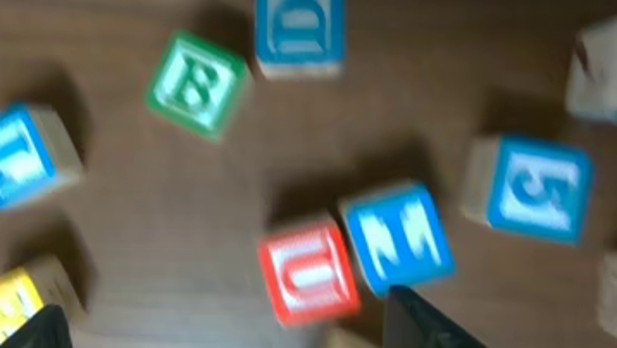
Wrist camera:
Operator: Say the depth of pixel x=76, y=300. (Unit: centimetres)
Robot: ~22.9 centimeters
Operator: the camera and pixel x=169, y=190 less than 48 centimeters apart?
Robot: yes
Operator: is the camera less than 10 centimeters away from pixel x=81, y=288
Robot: no
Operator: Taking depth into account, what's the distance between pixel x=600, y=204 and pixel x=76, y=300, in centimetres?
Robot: ~21.4 centimeters
